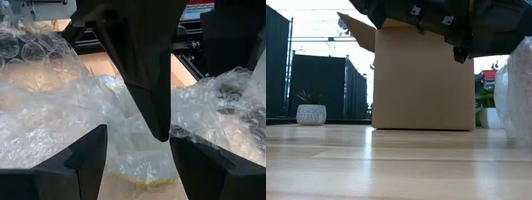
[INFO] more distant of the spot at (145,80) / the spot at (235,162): The spot at (145,80).
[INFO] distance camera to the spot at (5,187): 3.3 cm.
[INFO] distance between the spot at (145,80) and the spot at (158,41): 2.0 cm.
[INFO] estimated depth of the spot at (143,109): 10.3 cm.
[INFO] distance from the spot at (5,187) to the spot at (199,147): 6.8 cm.
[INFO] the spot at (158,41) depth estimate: 8.3 cm.
